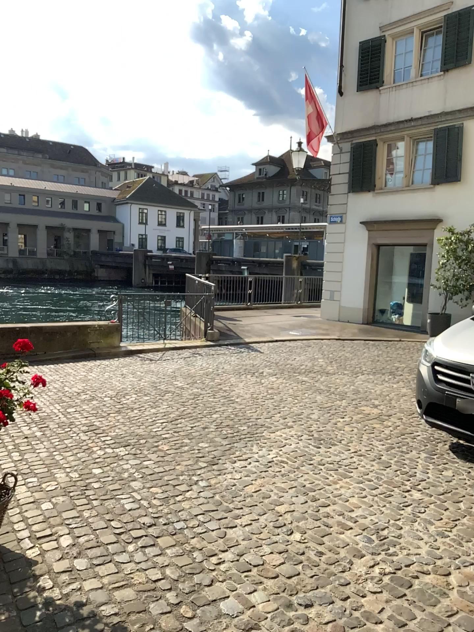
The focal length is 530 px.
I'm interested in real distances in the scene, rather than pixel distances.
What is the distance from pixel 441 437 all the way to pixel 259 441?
1629mm

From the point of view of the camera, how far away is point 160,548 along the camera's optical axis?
9.07 feet

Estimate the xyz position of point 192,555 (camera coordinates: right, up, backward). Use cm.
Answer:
(-23, -123, -270)

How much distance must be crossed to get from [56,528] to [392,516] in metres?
1.96

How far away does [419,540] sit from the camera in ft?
9.51

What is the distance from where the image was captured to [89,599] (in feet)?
7.69

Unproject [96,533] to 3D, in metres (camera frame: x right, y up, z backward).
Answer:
(-0.78, -1.21, -2.92)

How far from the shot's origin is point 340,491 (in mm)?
3512

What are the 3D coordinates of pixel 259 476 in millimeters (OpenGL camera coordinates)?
(151, -1155, -3754)

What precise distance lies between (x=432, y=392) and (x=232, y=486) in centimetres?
204

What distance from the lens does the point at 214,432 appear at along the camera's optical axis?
4.75m

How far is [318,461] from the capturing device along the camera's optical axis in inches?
159

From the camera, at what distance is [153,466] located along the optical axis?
396cm

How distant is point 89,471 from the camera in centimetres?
387

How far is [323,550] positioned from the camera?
2760mm
